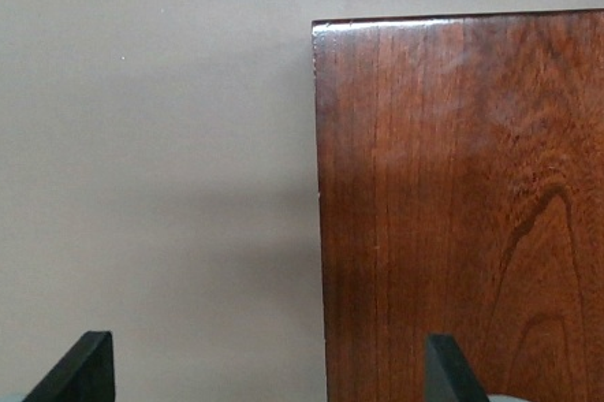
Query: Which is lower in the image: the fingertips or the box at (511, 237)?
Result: the fingertips
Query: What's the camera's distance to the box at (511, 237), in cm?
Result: 35.0
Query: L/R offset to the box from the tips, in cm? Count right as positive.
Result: 14.8
